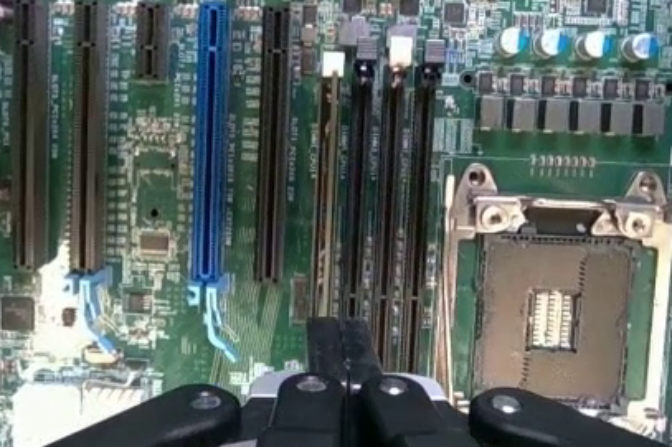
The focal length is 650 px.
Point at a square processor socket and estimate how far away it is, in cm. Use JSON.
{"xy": [555, 294], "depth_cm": 21.5}
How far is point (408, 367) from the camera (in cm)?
21.5
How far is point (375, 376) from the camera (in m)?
0.119
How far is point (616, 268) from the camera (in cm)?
21.3
